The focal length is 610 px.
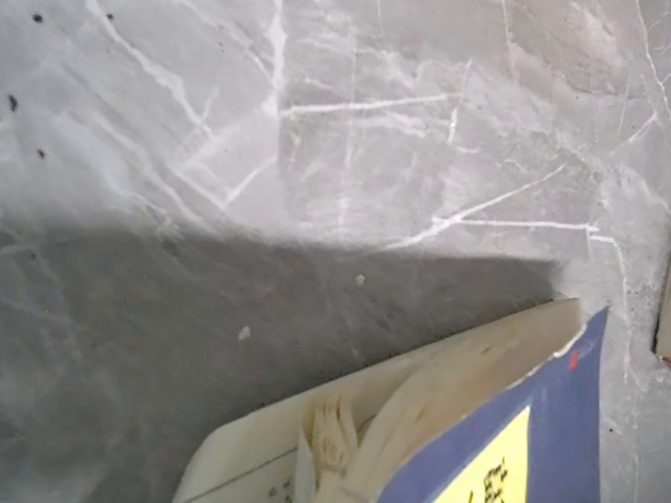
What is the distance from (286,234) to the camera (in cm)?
15.6

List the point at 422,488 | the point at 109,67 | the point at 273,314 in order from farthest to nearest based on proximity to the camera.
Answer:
the point at 273,314
the point at 109,67
the point at 422,488

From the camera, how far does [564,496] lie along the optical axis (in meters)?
0.181

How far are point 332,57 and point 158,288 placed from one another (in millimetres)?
74

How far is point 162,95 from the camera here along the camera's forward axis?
138 mm

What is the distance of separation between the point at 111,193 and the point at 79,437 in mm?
47

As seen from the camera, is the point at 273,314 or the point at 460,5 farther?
the point at 460,5

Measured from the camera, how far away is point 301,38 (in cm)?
16.1

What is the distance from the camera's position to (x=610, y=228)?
253 mm

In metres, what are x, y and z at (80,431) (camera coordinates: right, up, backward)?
(-0.052, -0.034, -0.123)

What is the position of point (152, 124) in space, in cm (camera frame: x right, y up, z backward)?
(-3.9, 2.5, -13.6)

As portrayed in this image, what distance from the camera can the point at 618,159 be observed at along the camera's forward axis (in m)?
0.259

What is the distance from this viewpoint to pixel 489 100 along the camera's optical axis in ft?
0.677

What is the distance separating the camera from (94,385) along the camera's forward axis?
12.5 centimetres

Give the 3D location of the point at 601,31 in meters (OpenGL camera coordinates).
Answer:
(0.107, 0.082, -0.253)

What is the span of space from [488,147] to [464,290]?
46 millimetres

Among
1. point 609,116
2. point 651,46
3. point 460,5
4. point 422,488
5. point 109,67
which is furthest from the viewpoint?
point 651,46

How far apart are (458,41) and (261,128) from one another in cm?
8.0

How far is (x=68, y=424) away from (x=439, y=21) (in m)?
0.147

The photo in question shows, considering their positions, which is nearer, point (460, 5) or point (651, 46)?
point (460, 5)

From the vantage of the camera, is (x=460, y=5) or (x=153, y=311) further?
(x=460, y=5)

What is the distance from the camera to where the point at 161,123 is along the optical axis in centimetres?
13.7

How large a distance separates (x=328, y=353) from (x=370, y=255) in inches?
1.14
